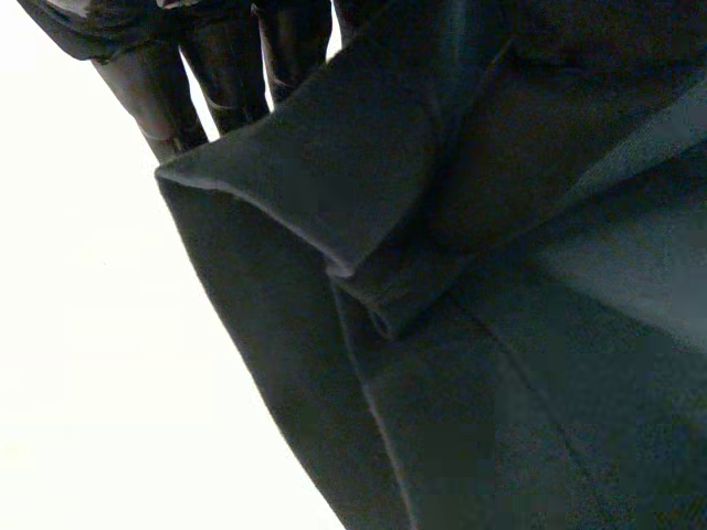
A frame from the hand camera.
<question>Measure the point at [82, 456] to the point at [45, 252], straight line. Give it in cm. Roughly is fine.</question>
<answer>24 cm.</answer>
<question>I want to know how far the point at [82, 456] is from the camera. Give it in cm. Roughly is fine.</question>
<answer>49 cm.</answer>
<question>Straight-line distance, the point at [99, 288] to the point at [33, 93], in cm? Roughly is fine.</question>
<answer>24 cm.</answer>
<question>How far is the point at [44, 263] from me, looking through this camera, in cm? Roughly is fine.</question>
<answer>49 cm.</answer>
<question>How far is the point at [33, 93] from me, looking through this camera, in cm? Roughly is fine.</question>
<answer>50 cm.</answer>
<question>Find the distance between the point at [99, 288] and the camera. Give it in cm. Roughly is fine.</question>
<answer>51 cm.</answer>
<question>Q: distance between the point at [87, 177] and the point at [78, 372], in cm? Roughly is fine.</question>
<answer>23 cm.</answer>
